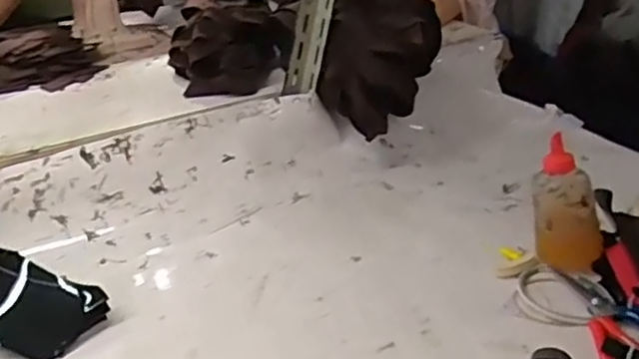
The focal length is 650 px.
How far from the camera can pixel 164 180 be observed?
77.4 centimetres

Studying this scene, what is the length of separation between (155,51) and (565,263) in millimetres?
703

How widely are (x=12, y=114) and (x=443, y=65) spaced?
0.61 meters

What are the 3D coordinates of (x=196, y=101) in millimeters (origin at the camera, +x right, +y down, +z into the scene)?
(-159, -101, 836)

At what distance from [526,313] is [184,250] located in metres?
0.36

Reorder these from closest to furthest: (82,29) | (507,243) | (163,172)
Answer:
(507,243)
(163,172)
(82,29)

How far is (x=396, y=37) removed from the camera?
2.734 feet

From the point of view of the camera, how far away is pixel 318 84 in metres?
0.86

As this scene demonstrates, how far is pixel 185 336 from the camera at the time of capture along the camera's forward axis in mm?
585

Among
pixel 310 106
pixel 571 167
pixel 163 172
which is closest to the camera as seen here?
pixel 571 167

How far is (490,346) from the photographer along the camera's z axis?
57.3cm

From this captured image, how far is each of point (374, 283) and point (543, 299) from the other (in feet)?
0.53

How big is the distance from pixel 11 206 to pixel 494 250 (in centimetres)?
52.0

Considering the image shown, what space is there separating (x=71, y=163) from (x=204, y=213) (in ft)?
0.53

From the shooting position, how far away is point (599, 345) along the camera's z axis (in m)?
0.56

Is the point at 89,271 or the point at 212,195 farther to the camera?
the point at 212,195

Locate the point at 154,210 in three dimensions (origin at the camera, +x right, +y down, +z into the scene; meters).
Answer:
(-0.194, 0.037, 0.757)

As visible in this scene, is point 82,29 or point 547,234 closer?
point 547,234

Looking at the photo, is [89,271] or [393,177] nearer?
[89,271]

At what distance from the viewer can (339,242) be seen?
716 mm

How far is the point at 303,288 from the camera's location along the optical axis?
2.112ft

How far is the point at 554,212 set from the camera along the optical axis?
2.100 feet

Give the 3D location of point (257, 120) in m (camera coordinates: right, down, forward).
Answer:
(-0.082, -0.078, 0.849)
